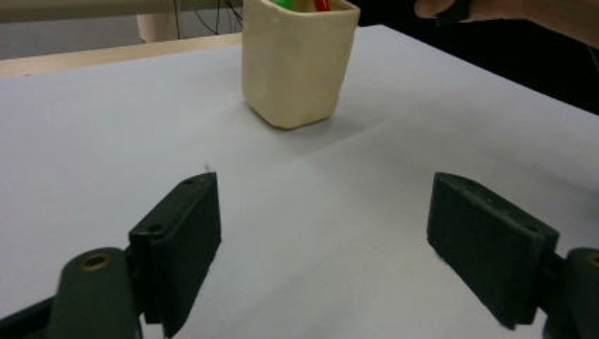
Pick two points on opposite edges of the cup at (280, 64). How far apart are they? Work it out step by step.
Real size ≈ 10.0 cm
Opposite edges: (242, 64), (346, 64)
Size in the image = 346 − 242 = 104 px
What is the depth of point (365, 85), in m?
0.416
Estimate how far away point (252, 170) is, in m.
0.260
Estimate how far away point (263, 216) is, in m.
0.225
